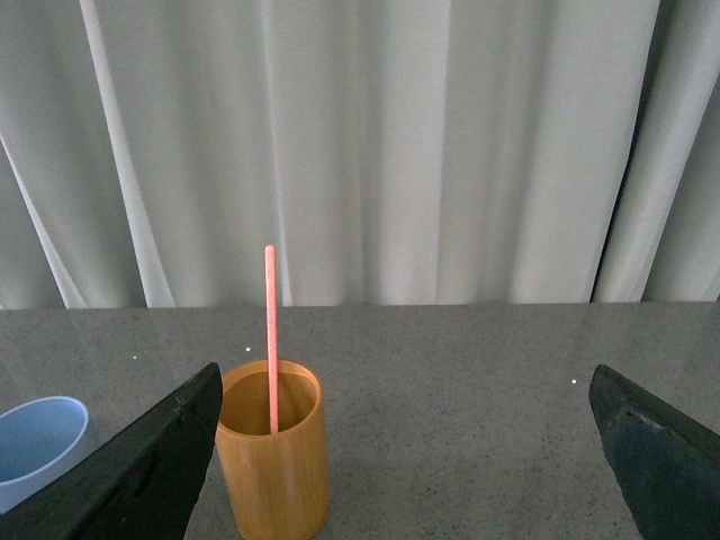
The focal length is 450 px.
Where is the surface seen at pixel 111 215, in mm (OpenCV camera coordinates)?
(-344, -83, 615)

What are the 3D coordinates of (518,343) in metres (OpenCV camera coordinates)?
(0.200, 0.087, 0.569)

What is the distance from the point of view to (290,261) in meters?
0.61

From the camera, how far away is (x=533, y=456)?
1.380ft

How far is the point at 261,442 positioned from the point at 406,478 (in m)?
0.17

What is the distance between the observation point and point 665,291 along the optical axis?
25.84 inches

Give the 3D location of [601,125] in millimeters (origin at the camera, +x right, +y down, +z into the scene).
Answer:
(284, -177, 523)

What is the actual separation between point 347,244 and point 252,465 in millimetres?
373

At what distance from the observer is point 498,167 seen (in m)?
0.57

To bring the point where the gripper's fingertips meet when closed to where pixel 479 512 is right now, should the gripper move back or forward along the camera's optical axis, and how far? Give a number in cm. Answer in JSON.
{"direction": "forward", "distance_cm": 27.4}

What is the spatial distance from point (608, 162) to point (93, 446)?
1.999 feet

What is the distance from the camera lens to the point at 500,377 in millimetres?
516

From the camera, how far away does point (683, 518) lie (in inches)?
2.95

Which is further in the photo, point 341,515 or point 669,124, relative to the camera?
point 669,124

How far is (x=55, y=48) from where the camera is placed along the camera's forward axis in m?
0.51

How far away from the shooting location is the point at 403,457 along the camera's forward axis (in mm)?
423

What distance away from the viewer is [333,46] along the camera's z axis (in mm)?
496

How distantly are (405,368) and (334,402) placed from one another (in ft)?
0.32

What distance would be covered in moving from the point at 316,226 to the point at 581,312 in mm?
387

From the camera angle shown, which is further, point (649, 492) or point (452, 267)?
point (452, 267)

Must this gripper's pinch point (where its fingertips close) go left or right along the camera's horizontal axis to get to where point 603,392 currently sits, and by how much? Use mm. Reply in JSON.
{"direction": "right", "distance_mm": 44}

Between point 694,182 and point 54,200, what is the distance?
81.6 cm

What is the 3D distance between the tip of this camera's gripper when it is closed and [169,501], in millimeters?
50

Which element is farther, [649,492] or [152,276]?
[152,276]

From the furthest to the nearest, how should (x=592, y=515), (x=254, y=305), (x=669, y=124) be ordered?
(x=254, y=305) → (x=669, y=124) → (x=592, y=515)

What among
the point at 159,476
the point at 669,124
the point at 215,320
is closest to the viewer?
the point at 159,476

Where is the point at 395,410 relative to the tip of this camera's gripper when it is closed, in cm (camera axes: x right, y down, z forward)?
(2.9, 12.0, 37.5)
